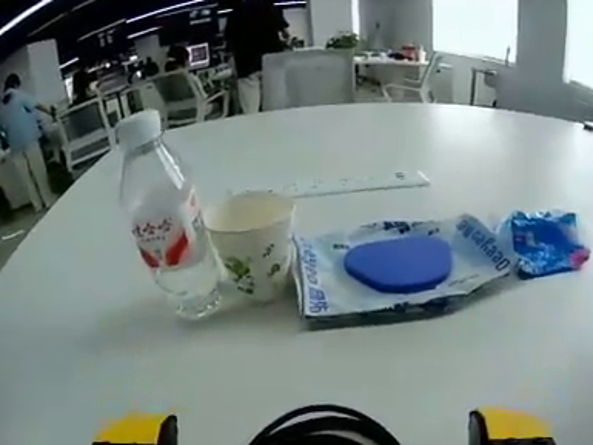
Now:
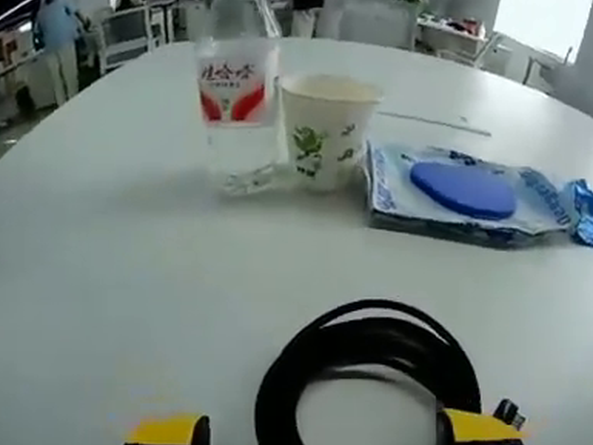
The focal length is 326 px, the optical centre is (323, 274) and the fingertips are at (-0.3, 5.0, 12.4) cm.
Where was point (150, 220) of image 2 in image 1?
[125, 352]
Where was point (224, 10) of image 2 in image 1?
[134, 167]
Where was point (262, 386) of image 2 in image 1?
out of view
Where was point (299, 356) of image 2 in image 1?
out of view
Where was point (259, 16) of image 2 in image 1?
[165, 170]
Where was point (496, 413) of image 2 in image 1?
out of view
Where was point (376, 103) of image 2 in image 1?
[289, 218]
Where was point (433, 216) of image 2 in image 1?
[364, 307]
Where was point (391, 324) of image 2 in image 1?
[330, 423]
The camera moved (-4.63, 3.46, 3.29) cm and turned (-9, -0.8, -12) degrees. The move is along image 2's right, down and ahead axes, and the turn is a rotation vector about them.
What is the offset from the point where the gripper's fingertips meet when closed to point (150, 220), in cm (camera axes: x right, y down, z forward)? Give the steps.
Match in image 1: (125, 352)
Lens distortion: too large to triangulate
Depth ≈ 21.8 cm
Right of the camera ≈ -13.0 cm
Down from the camera ≈ -4.0 cm
Offset = (right, down, depth) − fingertips = (-13.0, -4.0, 21.8) − (-0.3, 5.0, 12.4) = (-12.7, -9.0, 9.4) cm
Between the fingers? no
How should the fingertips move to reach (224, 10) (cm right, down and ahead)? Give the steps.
Match in image 1: (134, 167)
Lens distortion: noticeable, but triangulation still works here
With the camera's turn undone = (134, 167) rotated by (9, 0.8, 12) degrees = (159, 68)
Disparity in x = 159 − 224 = -65 px
Pixels from centre = 159 − 323 = -164 px
Depth = (focal length × move right − pixels from centre × move ahead) / disparity = (326 × (-4.63) − (-164) × 3.29) / (-65) = (-1509.38 − (-539.56)) / (-65) = -969.82 / (-65) = 14.9 cm
Right of the camera ≈ -6.3 cm
Down from the camera ≈ -16.8 cm
Offset = (right, down, depth) − fingertips = (-6.3, -16.8, 14.9) − (-0.3, 5.0, 12.4) = (-6.0, -21.8, 2.5) cm
Between the fingers? no
